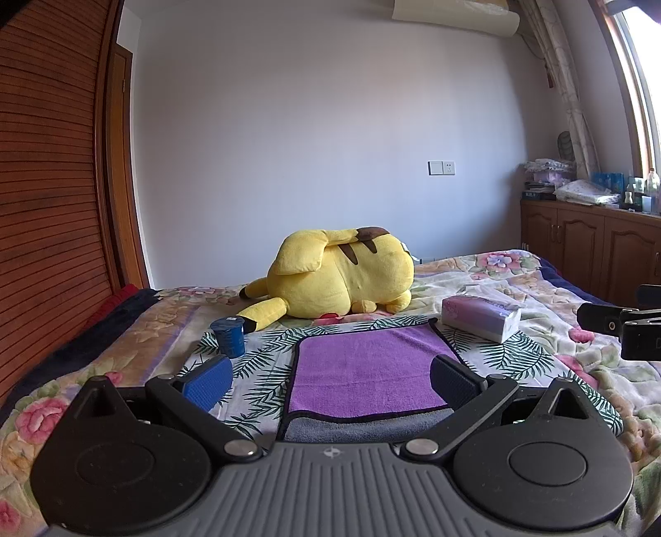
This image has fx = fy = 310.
How far apart are the leaf-print cloth at (256, 364) and the purple towel at (364, 370) in real space, point to point? Report lengths in mm. Just the number.
194

Can you tell me which is farther away, the yellow plush at (343, 277) or the purple towel at (364, 370)?
yellow plush

What's the camera depth reading for the leaf-print cloth at (256, 364)? Report lengths in mm. Just the number.
531

The spot at (311, 273) is how far from the camera? Report lengths in mm. Just the number.
733

Need the closer of the spot at (300, 258) and the spot at (455, 143) to the camera.
spot at (300, 258)

If you stretched a string from the spot at (455, 143) straight to the yellow plush at (343, 277), how long would it be? Report lengths in mm. Just the number.
1381

farther from camera: the spot at (181, 53) or the spot at (226, 413)?
spot at (181, 53)

